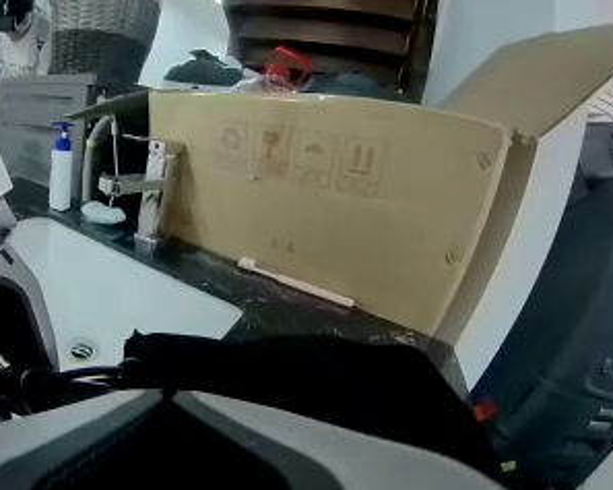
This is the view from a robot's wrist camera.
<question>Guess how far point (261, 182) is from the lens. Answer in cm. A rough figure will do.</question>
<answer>44 cm or so.</answer>
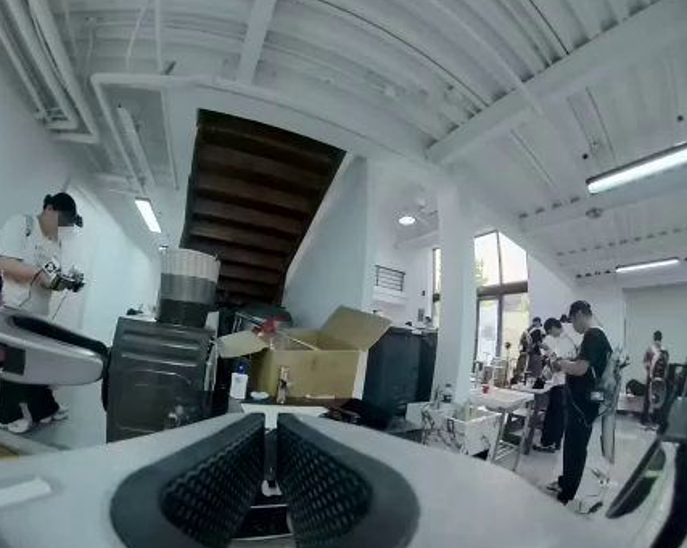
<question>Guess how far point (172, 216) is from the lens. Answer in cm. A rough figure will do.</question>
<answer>307 cm or so.</answer>
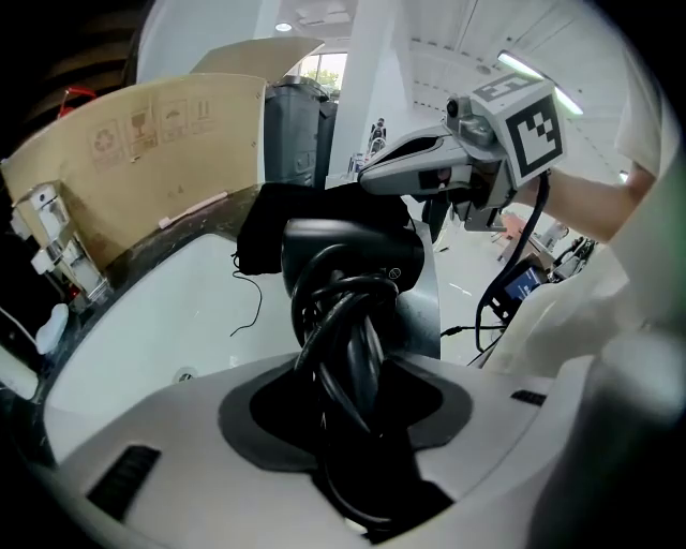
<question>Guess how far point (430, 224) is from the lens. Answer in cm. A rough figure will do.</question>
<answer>169 cm or so.</answer>
